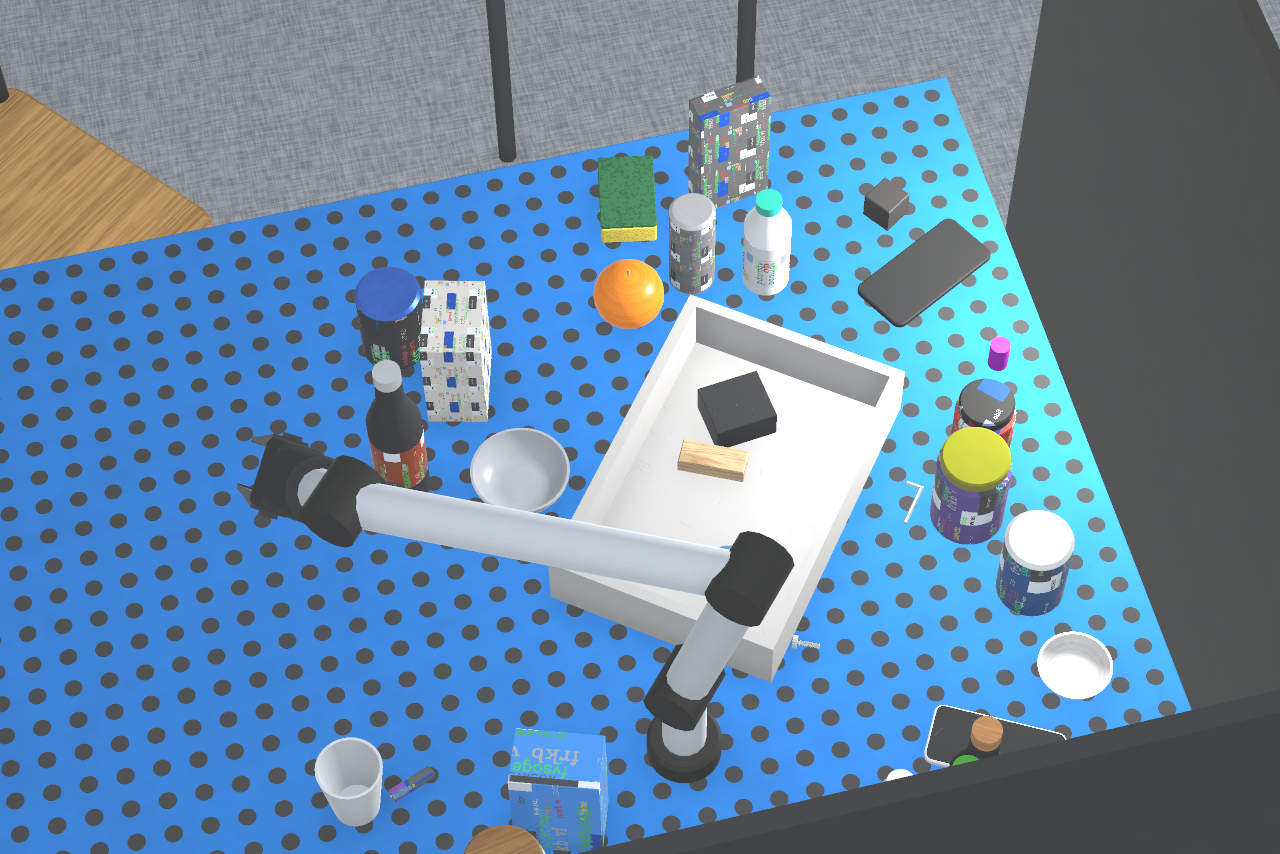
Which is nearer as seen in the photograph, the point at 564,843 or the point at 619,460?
the point at 564,843

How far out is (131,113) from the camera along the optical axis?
15.405 feet

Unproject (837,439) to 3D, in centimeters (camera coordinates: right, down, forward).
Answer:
(22.2, 1.4, 327.1)

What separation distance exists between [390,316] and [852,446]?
1.760 feet

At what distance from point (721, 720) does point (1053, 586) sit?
15.00 inches

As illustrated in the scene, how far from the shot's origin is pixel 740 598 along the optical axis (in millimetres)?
2656

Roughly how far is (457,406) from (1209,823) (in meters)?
1.043

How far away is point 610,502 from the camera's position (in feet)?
10.577

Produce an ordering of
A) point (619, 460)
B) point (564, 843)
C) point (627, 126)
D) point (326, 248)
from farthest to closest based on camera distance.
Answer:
1. point (627, 126)
2. point (326, 248)
3. point (619, 460)
4. point (564, 843)

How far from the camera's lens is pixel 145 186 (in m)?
4.044

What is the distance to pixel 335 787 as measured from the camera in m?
3.031

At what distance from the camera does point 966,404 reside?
10.394 ft

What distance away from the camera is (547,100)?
4701 millimetres

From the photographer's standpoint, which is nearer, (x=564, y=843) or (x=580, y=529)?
(x=580, y=529)

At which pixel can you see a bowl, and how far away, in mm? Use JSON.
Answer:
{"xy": [520, 470], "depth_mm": 3253}

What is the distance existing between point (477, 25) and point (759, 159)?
1483 millimetres

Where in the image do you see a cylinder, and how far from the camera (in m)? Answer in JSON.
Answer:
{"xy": [999, 353], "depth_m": 3.291}

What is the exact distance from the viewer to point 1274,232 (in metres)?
2.874

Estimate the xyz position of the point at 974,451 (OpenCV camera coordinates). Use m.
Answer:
(0.358, 0.026, 3.116)
